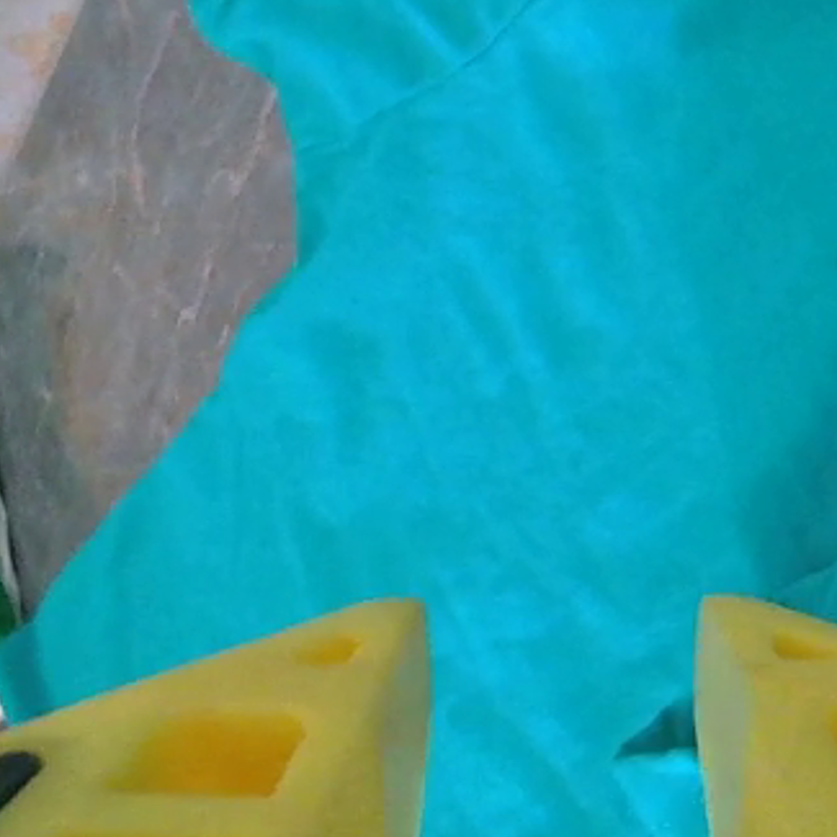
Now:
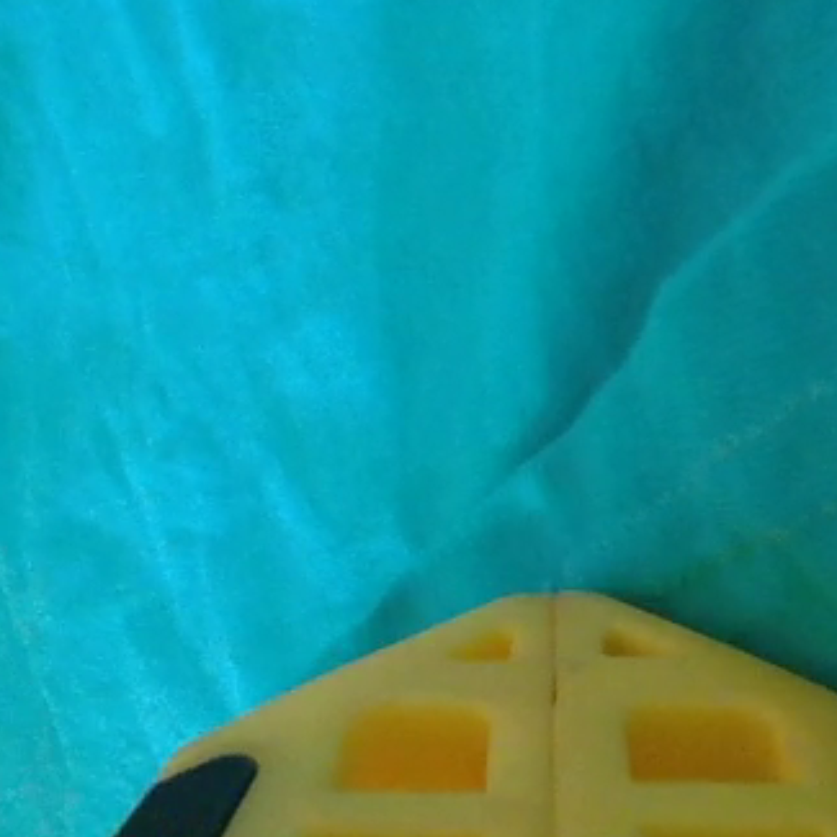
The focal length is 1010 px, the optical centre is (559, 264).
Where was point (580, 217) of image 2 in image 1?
[781, 436]
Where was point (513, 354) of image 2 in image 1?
[746, 505]
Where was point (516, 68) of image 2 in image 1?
[740, 366]
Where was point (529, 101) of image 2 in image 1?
[749, 382]
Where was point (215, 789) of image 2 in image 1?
on the gripper
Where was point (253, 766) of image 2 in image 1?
on the gripper
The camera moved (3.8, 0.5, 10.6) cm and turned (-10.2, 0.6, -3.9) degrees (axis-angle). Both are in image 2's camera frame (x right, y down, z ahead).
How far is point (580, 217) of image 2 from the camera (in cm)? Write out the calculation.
Match in image 1: (781, 436)
Lens distortion: small
Without the rotation = (781, 436) rotated by (10.2, -0.6, 3.9) degrees = (761, 269)
Disparity in x = 761 − 580 = 181 px
Pixels from centre = 761 − 559 = 202 px
Depth = (focal length × move right − pixels from centre × move ahead) ÷ disparity = (1010 × 3.8 − 202 × 10.6) ÷ 181 = (3838 − 2141.2) ÷ 181 = 1696.8 ÷ 181 = 9.4 cm
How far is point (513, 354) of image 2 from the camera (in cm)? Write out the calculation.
Match in image 1: (746, 505)
Lens distortion: small
Without the rotation = (746, 505) rotated by (10.2, -0.6, 3.9) degrees = (720, 332)
Disparity in x = 720 − 513 = 207 px
Pixels from centre = 720 − 559 = 161 px
Depth = (focal length × move right − pixels from centre × move ahead) ÷ disparity = (1010 × 3.8 − 161 × 10.6) ÷ 207 = (3838 − 1706.6) ÷ 207 = 2131.4 ÷ 207 = 10.3 cm
